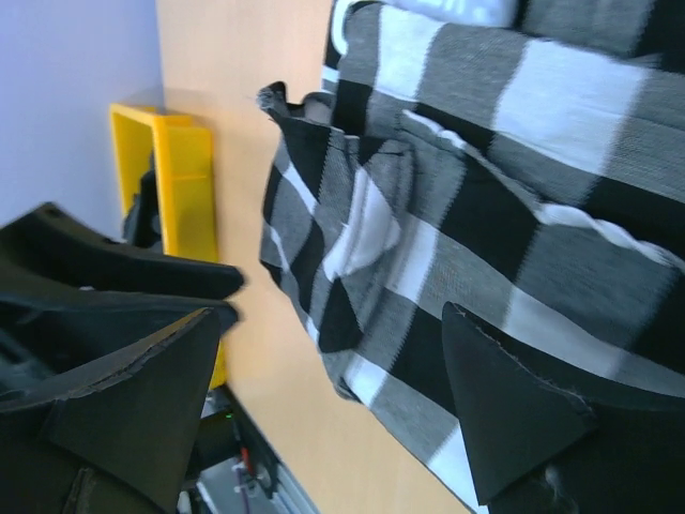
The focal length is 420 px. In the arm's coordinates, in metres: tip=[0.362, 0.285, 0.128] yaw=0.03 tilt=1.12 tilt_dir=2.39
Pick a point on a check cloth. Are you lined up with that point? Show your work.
Check cloth: pixel (465, 163)
Spot straight below the gripper: (452, 287)
Offset right in the image ≈ 0.005 m
Offset up in the image ≈ 0.053 m
Image right, in the arm's axes = (cos(yaw), sin(yaw)) = (cos(0.03), sin(0.03)) = (1.000, 0.030)
Image up, in the arm's axes = (-sin(yaw), cos(yaw)) = (-0.030, 1.000)
Move = offset right * image right + offset up * image up = 0.005 * (1.000, 0.030) + 0.053 * (-0.030, 1.000) = (0.003, 0.053) m
Goal = tip + move = (0.362, 0.285) + (0.003, 0.053) = (0.365, 0.338) m
Distance to move = sqrt(0.003^2 + 0.053^2) = 0.053 m
Lined up (within 0.02 m)? 0.053 >= 0.02, so no
